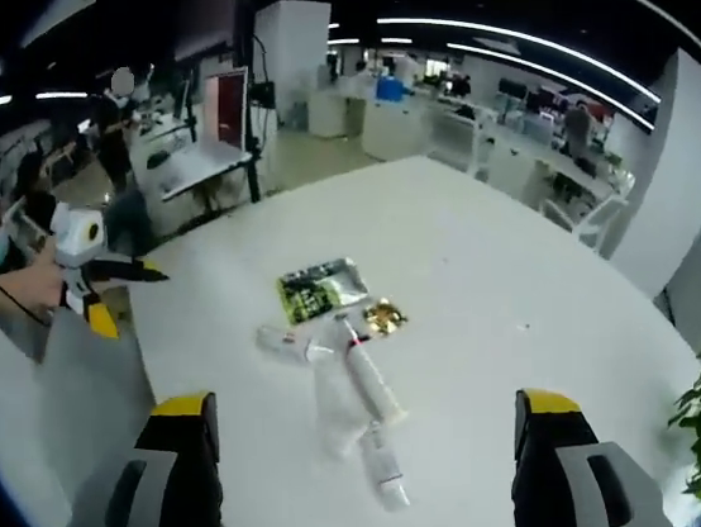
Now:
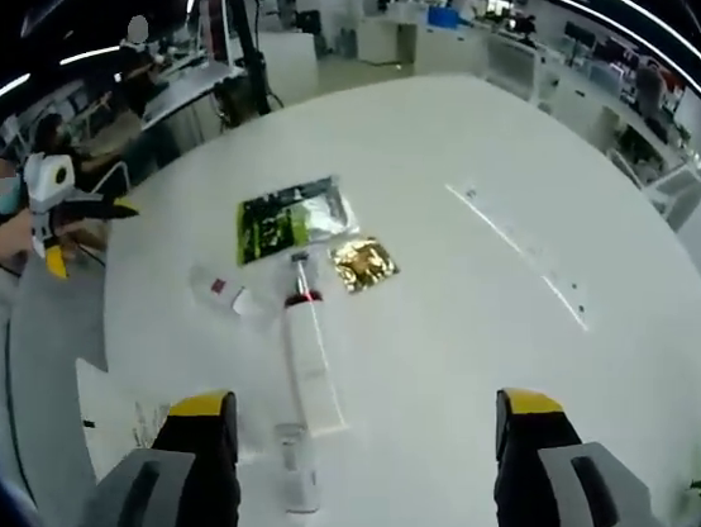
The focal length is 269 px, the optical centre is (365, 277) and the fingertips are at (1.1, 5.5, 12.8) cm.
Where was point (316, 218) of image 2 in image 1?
[345, 288]
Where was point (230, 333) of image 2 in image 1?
[303, 374]
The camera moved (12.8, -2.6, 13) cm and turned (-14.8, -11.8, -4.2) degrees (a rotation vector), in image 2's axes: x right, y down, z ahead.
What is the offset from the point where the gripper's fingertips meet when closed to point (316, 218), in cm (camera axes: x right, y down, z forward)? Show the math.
Match in image 1: (345, 288)
Lens distortion: small
With the camera's turn undone = (345, 288) rotated by (14.8, 11.8, 4.2) degrees = (403, 218)
Parallax in x = 403 - 316 = 87 px
Pixels from centre = 403 - 365 = 38 px
Depth = (focal length · move right - pixels from centre · move ahead) / parallax = (269 · 12.8 - 38 · 13) / 87 = (3443.2 - 494) / 87 = 2949.2 / 87 = 33.9 cm
Right of the camera ≈ -6.3 cm
Down from the camera ≈ -7.7 cm
Offset = (right, down, depth) - fingertips = (-6.3, -7.7, 33.9) - (1.1, 5.5, 12.8) = (-7.4, -13.2, 21.1) cm
Would the fingertips close on that exact spot? no
